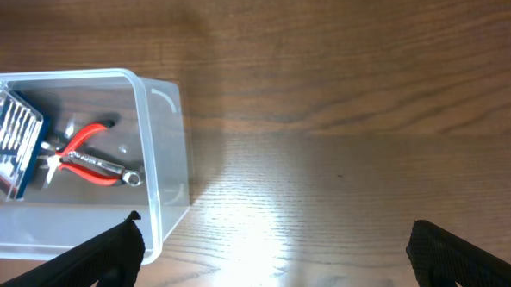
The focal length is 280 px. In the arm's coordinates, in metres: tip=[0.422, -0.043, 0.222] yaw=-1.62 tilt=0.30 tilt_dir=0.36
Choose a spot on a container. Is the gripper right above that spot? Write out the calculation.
Container: at (64, 213)
Going straight down, the gripper lands at: (298, 141)
Error right in the picture ≈ -0.318 m
Error up in the picture ≈ -0.107 m
Picture right, in the arm's axes = (cos(yaw), sin(yaw)) = (cos(-1.62), sin(-1.62)) = (-0.049, -0.999)
Picture up, in the arm's axes = (-sin(yaw), cos(yaw)) = (0.999, -0.049)
Move = error right × picture right + error up × picture up = -0.318 × (-0.049, -0.999) + (-0.107) × (0.999, -0.049) = (-0.091, 0.323) m
New position = tip + move = (0.422, -0.043) + (-0.091, 0.323) = (0.331, 0.280) m
Distance to move = √((-0.091)² + 0.323²) = 0.336 m
Lined up (within 0.02 m)? 0.336 ≥ 0.02, so no
